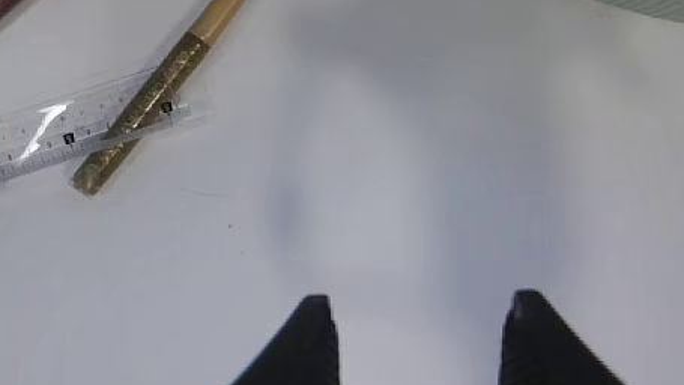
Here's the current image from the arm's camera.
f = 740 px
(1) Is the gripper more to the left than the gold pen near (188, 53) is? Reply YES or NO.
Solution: NO
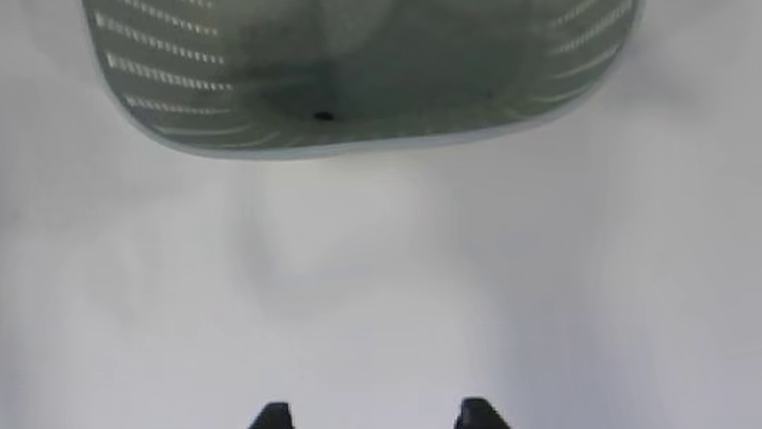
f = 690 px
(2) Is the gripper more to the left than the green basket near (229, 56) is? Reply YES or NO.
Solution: NO
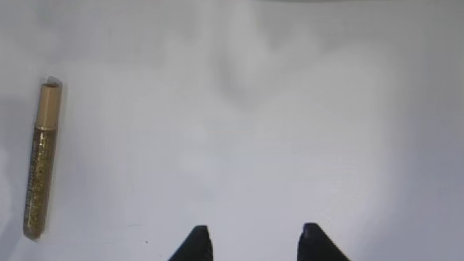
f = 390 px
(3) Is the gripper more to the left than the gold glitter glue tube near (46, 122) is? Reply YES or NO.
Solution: NO
